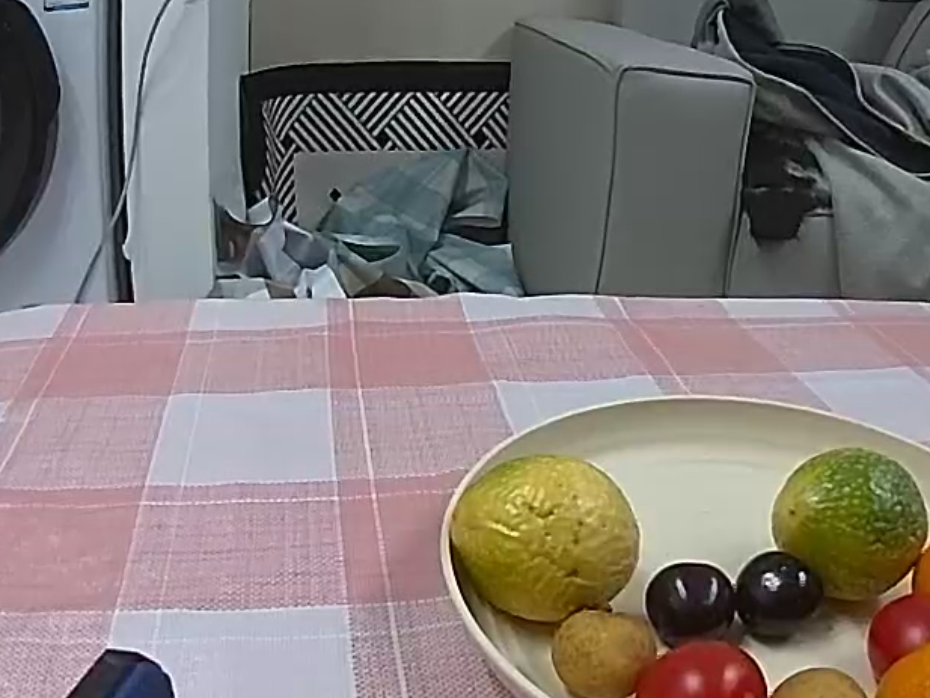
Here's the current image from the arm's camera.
[request] From the camera's view, which of right or left makes the statement 'the green citrus at (849, 504) lies to the ___ of the yellow citrus at (543, 537)' true?
[reply] Right
[request] To place a cup beside the green citrus at (849, 504) on the side away from the yellow citrus at (543, 537), should it go right or left of the green citrus at (849, 504) in the image?
[reply] Right
